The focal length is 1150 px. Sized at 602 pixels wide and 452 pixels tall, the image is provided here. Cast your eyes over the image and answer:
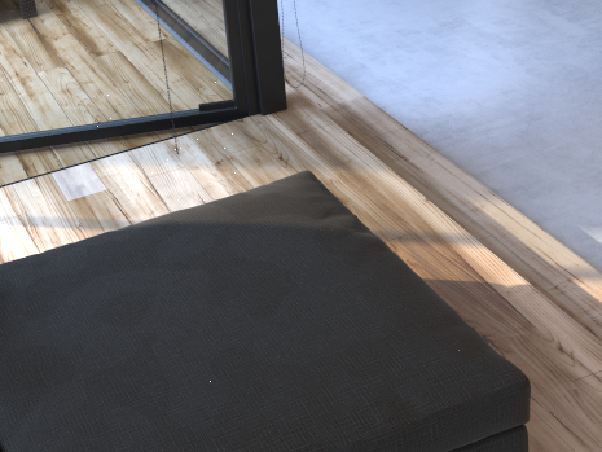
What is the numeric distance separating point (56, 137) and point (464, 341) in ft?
7.04

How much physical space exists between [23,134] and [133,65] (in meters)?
0.48

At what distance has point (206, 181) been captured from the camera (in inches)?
149

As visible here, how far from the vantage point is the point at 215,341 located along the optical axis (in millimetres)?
2436

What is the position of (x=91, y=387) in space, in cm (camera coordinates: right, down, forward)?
(-43, 33, 235)

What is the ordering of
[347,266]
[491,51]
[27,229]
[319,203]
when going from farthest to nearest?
[491,51], [27,229], [319,203], [347,266]

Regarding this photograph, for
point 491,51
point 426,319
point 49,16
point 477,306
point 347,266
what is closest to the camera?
point 426,319

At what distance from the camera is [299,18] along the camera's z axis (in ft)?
17.8

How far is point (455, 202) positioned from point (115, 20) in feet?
4.28

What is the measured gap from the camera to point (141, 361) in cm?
240

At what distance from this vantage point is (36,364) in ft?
7.97

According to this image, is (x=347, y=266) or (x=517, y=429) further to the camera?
(x=347, y=266)

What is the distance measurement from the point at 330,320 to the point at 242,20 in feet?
5.79

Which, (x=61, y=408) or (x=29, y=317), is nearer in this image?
(x=61, y=408)

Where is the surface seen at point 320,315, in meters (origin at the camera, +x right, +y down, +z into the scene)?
(0.04, 0.19, 2.49)

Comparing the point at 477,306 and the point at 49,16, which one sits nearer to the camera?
the point at 477,306

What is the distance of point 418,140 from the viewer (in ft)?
13.5

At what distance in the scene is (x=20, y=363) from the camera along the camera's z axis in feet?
8.02

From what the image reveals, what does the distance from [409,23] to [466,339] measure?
3.06 m

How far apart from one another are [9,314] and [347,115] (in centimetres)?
201

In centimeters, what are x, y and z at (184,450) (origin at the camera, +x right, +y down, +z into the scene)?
(-22, 42, 218)

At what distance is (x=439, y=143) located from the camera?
4296 millimetres

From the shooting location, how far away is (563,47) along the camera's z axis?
4912mm
